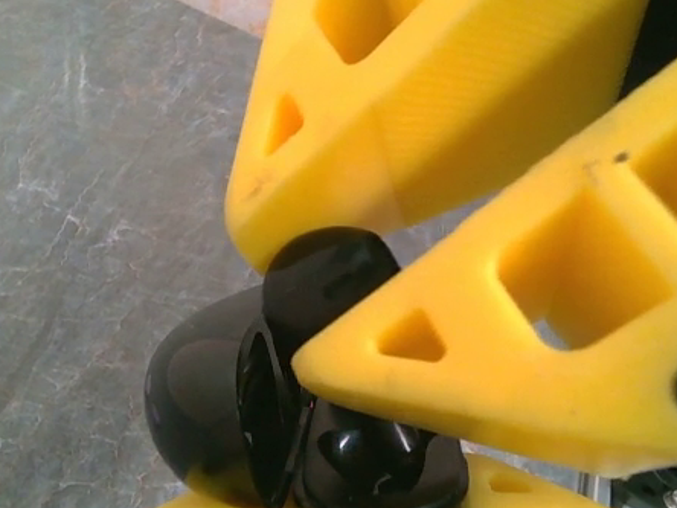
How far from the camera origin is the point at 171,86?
56.0cm

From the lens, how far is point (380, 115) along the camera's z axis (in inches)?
2.41

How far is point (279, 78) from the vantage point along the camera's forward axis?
6.6 cm

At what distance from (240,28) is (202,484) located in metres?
0.758

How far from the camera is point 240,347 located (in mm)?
63

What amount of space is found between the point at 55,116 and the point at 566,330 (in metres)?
0.496

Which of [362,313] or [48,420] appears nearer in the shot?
[362,313]

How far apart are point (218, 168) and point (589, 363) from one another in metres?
0.464

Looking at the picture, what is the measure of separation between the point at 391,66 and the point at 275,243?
0.078 feet

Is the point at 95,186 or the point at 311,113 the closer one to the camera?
the point at 311,113

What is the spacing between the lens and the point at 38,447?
11.35 inches

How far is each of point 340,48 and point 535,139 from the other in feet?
0.105

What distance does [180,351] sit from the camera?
6.7 centimetres

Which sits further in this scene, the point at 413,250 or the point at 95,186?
the point at 413,250

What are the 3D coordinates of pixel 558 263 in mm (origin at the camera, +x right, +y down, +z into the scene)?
(21, 1, 56)

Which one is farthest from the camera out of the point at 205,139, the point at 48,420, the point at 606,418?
the point at 205,139

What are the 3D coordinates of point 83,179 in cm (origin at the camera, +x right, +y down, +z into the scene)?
(-18.0, -5.3, 43.6)

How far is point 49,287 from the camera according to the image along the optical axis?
35.9 centimetres

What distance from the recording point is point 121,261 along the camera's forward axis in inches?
15.25

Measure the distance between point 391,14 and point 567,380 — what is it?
46 mm

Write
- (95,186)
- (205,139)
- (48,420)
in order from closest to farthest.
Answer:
1. (48,420)
2. (95,186)
3. (205,139)

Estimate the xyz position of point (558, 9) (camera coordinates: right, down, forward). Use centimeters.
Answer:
(2.3, -2.6, 6.2)

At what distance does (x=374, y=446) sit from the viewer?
0.064 m
